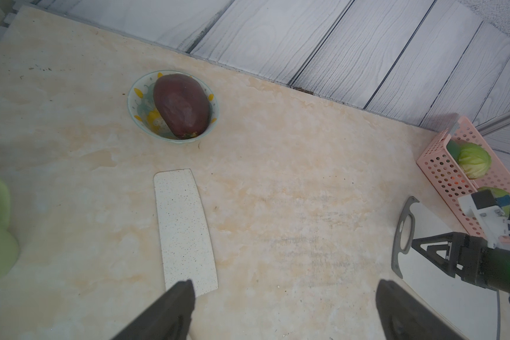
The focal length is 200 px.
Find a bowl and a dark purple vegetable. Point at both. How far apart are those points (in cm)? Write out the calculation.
Bowl: pixel (143, 111), depth ≈ 28.8 cm
Dark purple vegetable: pixel (182, 104), depth ≈ 27.4 cm
Offset across the image ≈ 6.5 cm
Depth offset = 28.8 − 27.4 = 1.4 cm
Total distance = √(offset across the image² + depth offset²) = √(6.5² + 1.4²) = 6.6 cm
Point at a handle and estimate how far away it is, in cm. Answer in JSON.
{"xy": [406, 212], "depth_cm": 47.3}
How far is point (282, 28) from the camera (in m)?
0.369
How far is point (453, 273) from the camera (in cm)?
29.8
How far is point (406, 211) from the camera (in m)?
0.474
